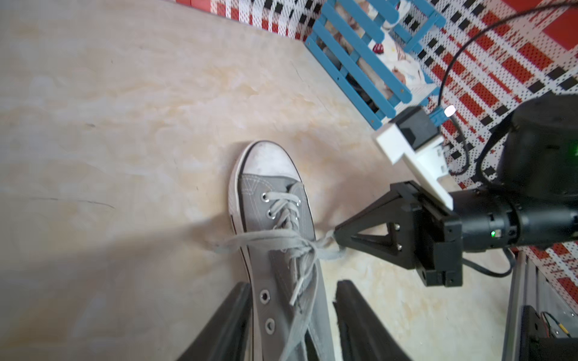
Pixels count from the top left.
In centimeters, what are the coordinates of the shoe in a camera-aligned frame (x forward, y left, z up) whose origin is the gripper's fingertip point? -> [6.2, 0.8, -0.3]
